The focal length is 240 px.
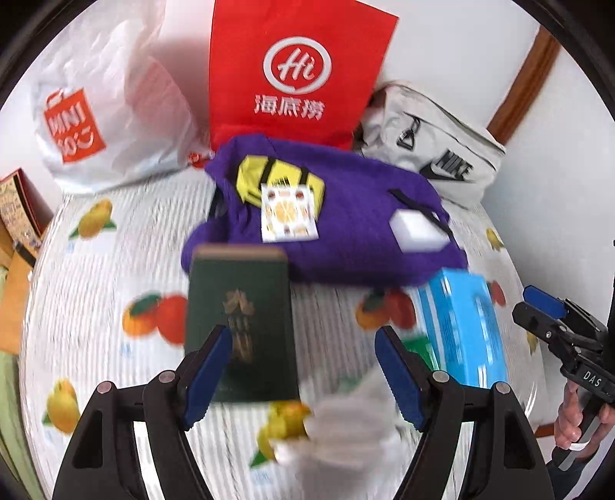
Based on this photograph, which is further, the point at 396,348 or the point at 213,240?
the point at 213,240

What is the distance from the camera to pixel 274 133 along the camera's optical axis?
1.015ft

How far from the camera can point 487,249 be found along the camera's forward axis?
378 mm

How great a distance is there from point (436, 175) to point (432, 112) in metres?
0.119

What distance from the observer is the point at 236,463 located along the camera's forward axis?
147 millimetres

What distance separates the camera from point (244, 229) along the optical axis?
9.96 inches

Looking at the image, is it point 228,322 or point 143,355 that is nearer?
point 228,322

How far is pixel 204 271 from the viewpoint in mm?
166

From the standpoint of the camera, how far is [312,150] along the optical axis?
1.060ft

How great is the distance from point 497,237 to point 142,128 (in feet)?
2.295

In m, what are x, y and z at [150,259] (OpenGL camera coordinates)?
(-0.168, 0.009, -0.221)

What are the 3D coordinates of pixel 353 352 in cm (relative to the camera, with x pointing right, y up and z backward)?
(5.1, -8.7, -22.5)

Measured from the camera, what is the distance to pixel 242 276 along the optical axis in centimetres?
17.0

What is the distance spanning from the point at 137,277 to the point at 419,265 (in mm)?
348

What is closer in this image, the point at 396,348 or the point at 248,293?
the point at 396,348

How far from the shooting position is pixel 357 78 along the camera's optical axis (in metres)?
0.236

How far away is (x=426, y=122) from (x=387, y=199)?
0.541ft

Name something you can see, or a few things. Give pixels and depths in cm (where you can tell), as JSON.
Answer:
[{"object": "dark green rectangular box", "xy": [240, 322], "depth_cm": 15.4}, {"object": "white plastic bag", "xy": [107, 115]}]
